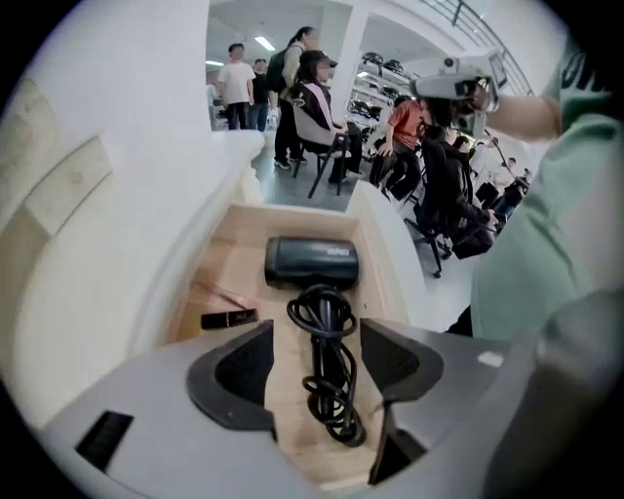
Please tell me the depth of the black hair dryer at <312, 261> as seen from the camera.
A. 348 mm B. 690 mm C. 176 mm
C. 176 mm
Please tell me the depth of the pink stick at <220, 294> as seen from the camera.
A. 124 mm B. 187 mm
B. 187 mm
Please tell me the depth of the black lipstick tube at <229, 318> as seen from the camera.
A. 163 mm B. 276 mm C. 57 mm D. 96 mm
A. 163 mm
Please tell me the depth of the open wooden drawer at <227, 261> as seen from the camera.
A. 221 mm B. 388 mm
A. 221 mm
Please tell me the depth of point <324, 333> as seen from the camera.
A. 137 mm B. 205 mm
A. 137 mm
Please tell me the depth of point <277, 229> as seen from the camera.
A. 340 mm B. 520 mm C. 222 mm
C. 222 mm
